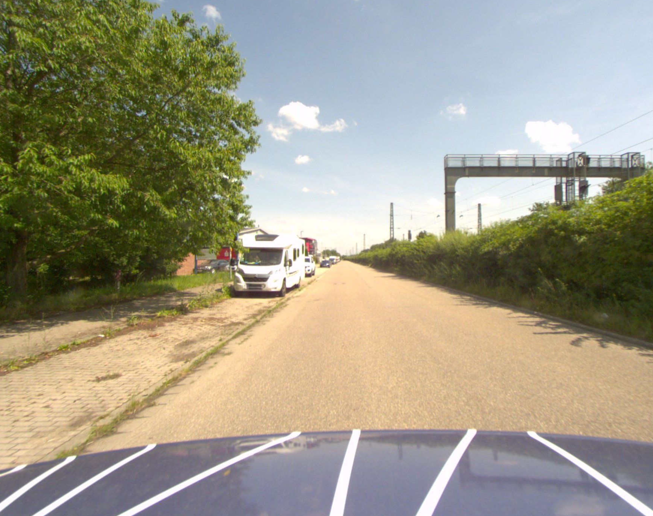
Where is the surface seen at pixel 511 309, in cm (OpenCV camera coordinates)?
(537, 147, 937)

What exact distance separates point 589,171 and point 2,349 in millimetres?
33598

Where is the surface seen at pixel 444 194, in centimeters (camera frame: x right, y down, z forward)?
(951, -503, 2641)

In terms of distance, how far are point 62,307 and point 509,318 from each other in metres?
12.6

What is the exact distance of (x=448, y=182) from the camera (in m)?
25.9

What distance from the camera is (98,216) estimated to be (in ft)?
26.0

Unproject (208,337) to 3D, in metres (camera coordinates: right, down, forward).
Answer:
(-2.56, 1.77, 7.88)

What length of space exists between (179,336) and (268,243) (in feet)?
25.8

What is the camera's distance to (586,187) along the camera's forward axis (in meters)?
23.9

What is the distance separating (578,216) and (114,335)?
11.5 meters

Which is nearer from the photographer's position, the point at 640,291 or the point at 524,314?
the point at 640,291

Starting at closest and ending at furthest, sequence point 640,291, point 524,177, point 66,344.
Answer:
point 640,291, point 66,344, point 524,177

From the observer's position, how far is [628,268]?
6508mm

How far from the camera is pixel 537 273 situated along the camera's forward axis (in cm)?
959

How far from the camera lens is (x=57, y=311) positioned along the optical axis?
33.6 feet

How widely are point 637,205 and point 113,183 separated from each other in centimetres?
1115

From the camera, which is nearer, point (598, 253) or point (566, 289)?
point (598, 253)

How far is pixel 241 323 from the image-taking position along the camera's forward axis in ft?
31.1

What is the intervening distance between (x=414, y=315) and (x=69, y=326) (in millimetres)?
8490

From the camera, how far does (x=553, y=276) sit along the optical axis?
8.89 m

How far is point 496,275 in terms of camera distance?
12.4 m

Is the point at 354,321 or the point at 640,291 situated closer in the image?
the point at 640,291

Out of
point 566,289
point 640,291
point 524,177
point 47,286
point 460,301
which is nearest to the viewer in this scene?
point 640,291
